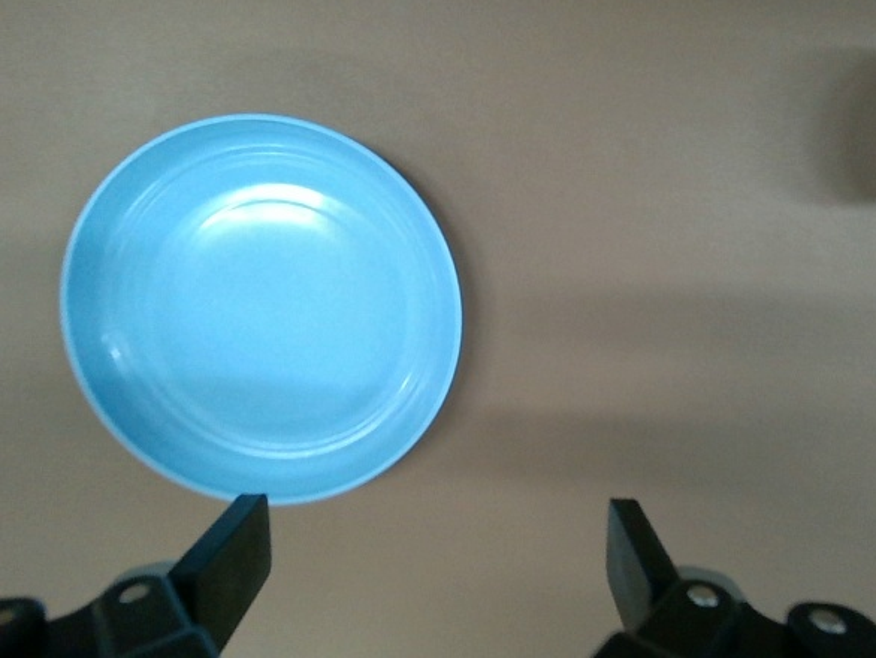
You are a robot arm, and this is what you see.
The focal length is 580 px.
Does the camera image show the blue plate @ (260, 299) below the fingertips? no
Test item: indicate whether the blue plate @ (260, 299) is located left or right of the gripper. left
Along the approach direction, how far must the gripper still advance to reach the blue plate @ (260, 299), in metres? 0.148 metres
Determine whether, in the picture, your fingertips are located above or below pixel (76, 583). above
